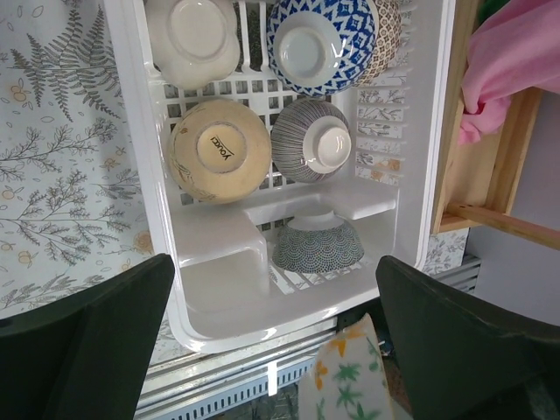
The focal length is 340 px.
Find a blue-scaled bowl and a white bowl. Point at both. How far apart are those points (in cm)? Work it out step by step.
Blue-scaled bowl: pixel (319, 39), depth ≈ 30.7 cm
White bowl: pixel (193, 32), depth ≈ 29.7 cm
Offset across the image ≈ 11.2 cm
Depth offset = 30.7 − 29.7 = 1.0 cm
Total distance = √(offset across the image² + depth offset²) = √(11.2² + 1.0²) = 11.2 cm
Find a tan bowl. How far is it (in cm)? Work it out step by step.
Position in the image: (219, 152)
Edge pixels: (219, 100), (219, 203)
Size in pixels = 203 − 100 = 103 px
Physical size ≈ 10.4 cm
Distance from the camera = focal length × physical size ÷ size in pixels = 340 × 10.4 ÷ 103 = 34.3 cm
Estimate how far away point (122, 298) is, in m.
0.101
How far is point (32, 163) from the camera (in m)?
0.328
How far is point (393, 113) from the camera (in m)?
0.402
